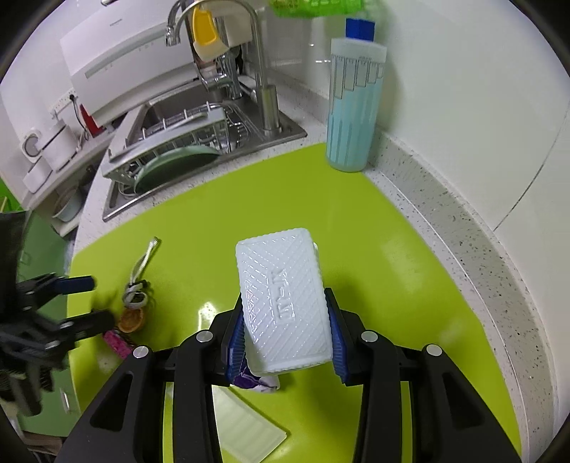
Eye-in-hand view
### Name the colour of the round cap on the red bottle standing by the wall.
The bottle is clear bluish, not red; its cap is blue.

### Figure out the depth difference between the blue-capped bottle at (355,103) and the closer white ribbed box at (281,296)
Approximately 10.6 cm

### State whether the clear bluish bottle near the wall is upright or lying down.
The bottle is standing upright.

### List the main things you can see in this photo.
In view are a white textured box-like object by the black gripper fingers, a green work surface, a bottle, a sink with a faucet and dish rack, a metal utensil, a white kettle-like object and part of another black robotic gripper.

